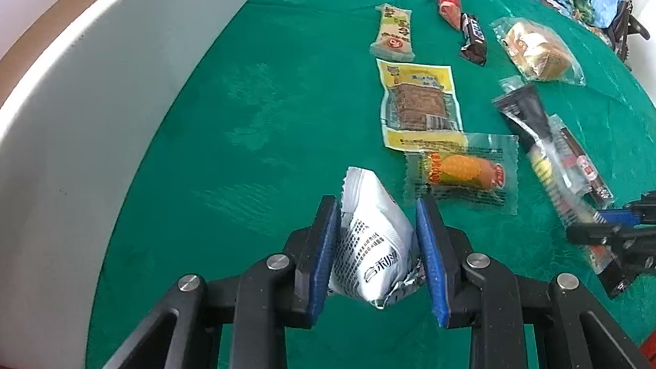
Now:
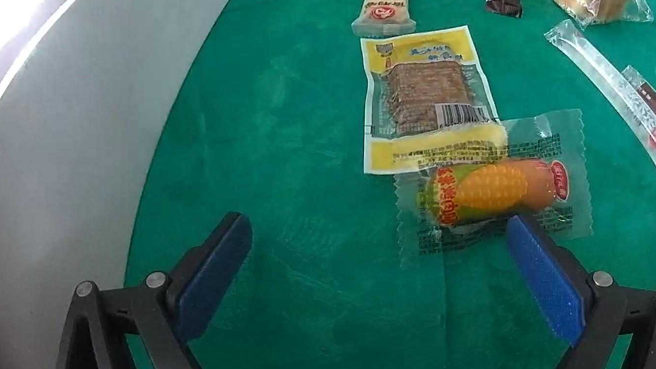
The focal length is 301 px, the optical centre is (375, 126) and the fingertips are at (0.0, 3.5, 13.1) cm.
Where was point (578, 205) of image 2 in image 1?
[509, 194]
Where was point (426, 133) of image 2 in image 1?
[420, 131]
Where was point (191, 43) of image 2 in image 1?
[219, 21]
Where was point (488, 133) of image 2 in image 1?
[457, 138]
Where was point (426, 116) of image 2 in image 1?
[420, 120]
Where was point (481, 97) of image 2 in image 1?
[453, 116]
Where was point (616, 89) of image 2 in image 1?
[543, 127]
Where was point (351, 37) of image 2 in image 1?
[368, 55]
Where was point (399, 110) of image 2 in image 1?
[403, 113]
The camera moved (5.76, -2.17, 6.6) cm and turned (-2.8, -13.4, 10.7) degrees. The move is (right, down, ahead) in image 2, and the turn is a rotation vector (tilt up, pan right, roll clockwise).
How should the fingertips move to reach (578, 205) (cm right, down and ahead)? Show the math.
Match in image 1: (509, 194)
Lens distortion: too large to triangulate
Depth ≈ 11.8 cm
Right of the camera ≈ 9.8 cm
Down from the camera ≈ 3.8 cm
From the fingertips = (right, down, depth) - fingertips = (9.8, 3.8, 11.8) - (0.0, 3.5, 13.1) = (9.8, 0.3, -1.3) cm
Between the fingers? no
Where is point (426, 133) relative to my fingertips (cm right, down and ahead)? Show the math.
Match in image 1: (420, 131)
Lens distortion: small
Without the rotation = (420, 131) rotated by (2.8, 13.4, -10.7) degrees = (494, 100)
Shift in x = 494 - 426 = 68 px
Pixels from centre = 494 - 375 = 119 px
Depth = (focal length × move right - pixels from centre × move ahead) / shift = (301 × 5.76 - 119 × 6.6) / 68 = (1733.76 - 785.4) / 68 = 948.36 / 68 = 13.9 cm
Right of the camera = (x - centre x) × depth / focal length = (426 - 375) × 13.9 / 301 = 2.4 cm
Down from the camera = (y - centre y) × depth / focal length = (133 - 126) × 13.9 / 301 = 0.3 cm
From the fingertips = (right, down, depth) - fingertips = (2.4, 0.3, 13.9) - (0.0, 3.5, 13.1) = (2.4, -3.2, 0.8) cm
Between the fingers? no
